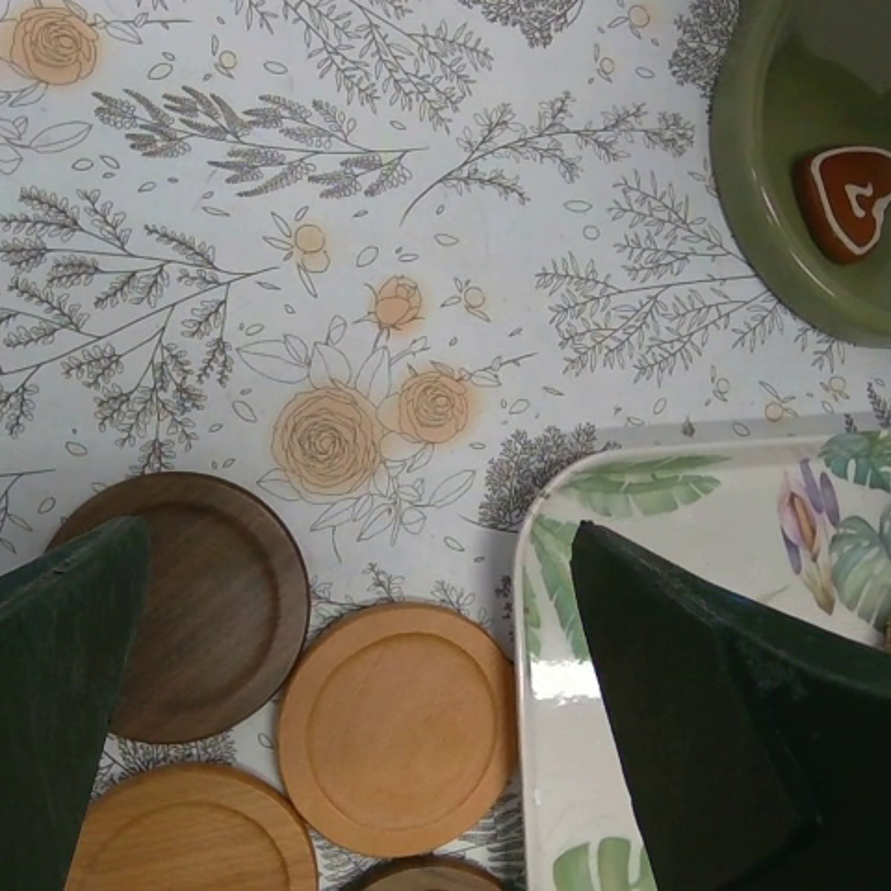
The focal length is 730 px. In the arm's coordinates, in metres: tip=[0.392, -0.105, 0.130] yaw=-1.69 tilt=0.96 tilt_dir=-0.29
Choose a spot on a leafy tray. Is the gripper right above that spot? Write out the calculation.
Leafy tray: pixel (661, 492)
Going straight down, the gripper lands at: (290, 522)
Error right in the image ~ 0.143 m
Error up in the image ~ 0.011 m
Image right, in the arm's axes = (cos(yaw), sin(yaw)) = (cos(-1.69), sin(-1.69)) = (-0.119, -0.993)
Image up, in the arm's axes = (-sin(yaw), cos(yaw)) = (0.993, -0.119)
Move = error right * image right + error up * image up = 0.143 * (-0.119, -0.993) + 0.011 * (0.993, -0.119) = (-0.006, -0.143) m
Target = tip + move = (0.392, -0.105) + (-0.006, -0.143) = (0.386, -0.248) m
Distance to move = sqrt((-0.006)**2 + (-0.143)**2) = 0.143 m
Lined up (within 0.02 m)? 0.143 >= 0.02, so no
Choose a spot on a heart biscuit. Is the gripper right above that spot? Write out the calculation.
Heart biscuit: pixel (851, 192)
Going straight down, the gripper lands at: (290, 522)
Error right in the image ~ 0.214 m
Error up in the image ~ 0.129 m
Image right, in the arm's axes = (cos(yaw), sin(yaw)) = (cos(-1.69), sin(-1.69)) = (-0.119, -0.993)
Image up, in the arm's axes = (-sin(yaw), cos(yaw)) = (0.993, -0.119)
Move = error right * image right + error up * image up = 0.214 * (-0.119, -0.993) + 0.129 * (0.993, -0.119) = (0.103, -0.228) m
Target = tip + move = (0.392, -0.105) + (0.103, -0.228) = (0.495, -0.333) m
Distance to move = sqrt(0.103**2 + (-0.228)**2) = 0.250 m
Lined up (within 0.02 m)? 0.250 >= 0.02, so no
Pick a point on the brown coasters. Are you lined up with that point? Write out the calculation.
Brown coasters: pixel (392, 724)
Going straight down, the gripper lands at: (290, 522)
Error right in the image ~ 0.037 m
Error up in the image ~ -0.071 m
Image right, in the arm's axes = (cos(yaw), sin(yaw)) = (cos(-1.69), sin(-1.69)) = (-0.119, -0.993)
Image up, in the arm's axes = (-sin(yaw), cos(yaw)) = (0.993, -0.119)
Move = error right * image right + error up * image up = 0.037 * (-0.119, -0.993) + (-0.071) * (0.993, -0.119) = (-0.075, -0.028) m
Target = tip + move = (0.392, -0.105) + (-0.075, -0.028) = (0.317, -0.133) m
Distance to move = sqrt((-0.075)**2 + (-0.028)**2) = 0.080 m
Lined up (within 0.02 m)? 0.080 >= 0.02, so no
